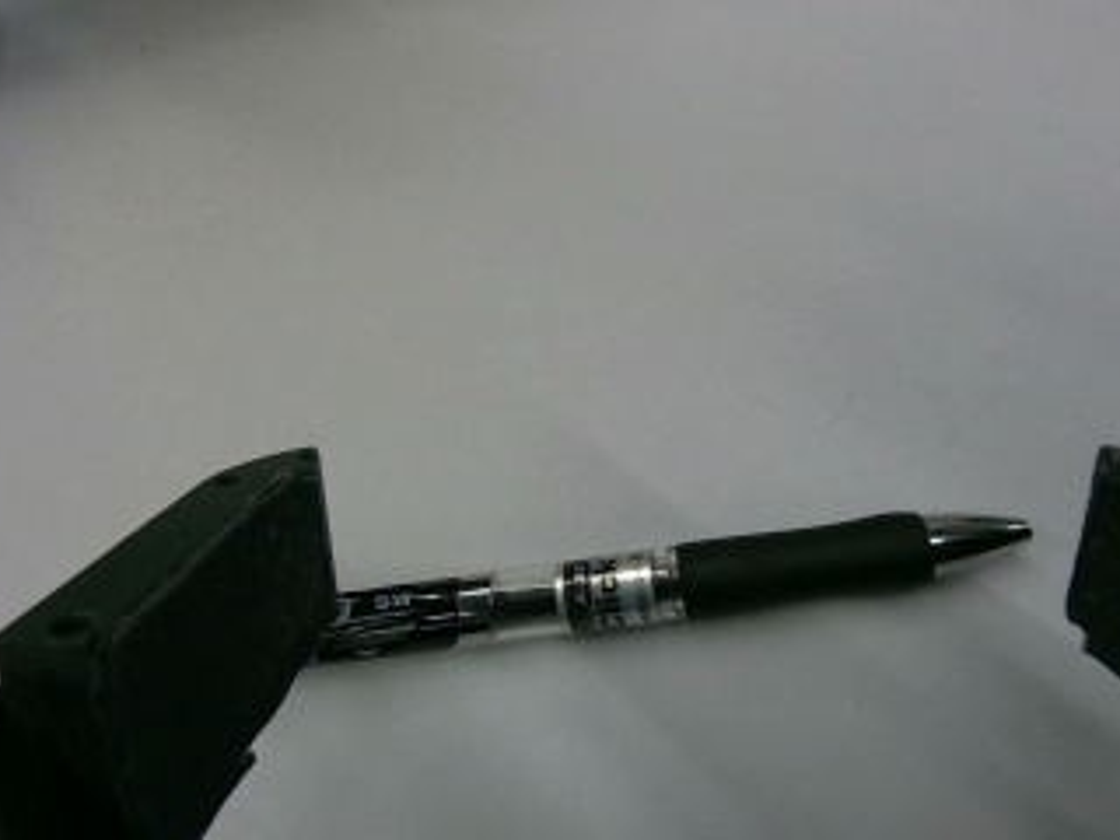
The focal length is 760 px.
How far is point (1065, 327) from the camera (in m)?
0.140
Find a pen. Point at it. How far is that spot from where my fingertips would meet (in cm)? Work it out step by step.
Where the fingertips would meet: at (688, 477), depth ≈ 11.2 cm
Pen: at (729, 575), depth ≈ 11.9 cm
Ahead = object depth - fingertip depth = 11.9 - 11.2 = 0.7 cm
Right of the fingertips ≈ 0.7 cm
Down from the fingertips ≈ 1.6 cm
Straight-line distance = √(ahead² + right² + down²) = √(0.7² + 0.7² + 1.6²) = 1.9 cm
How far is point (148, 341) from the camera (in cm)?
17.7
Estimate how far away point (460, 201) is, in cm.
18.3
